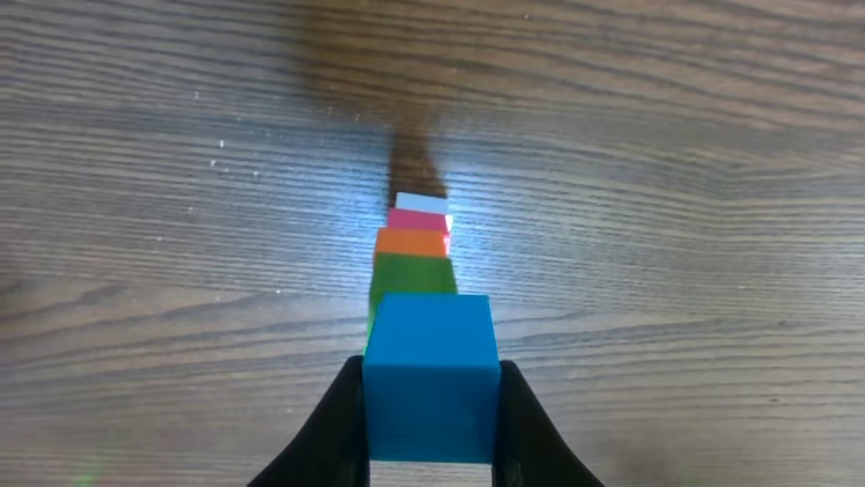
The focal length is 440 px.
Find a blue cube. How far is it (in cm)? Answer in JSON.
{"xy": [430, 363], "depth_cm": 8.3}
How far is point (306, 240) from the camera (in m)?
0.23
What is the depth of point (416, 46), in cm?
19.7
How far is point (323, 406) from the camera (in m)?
0.07
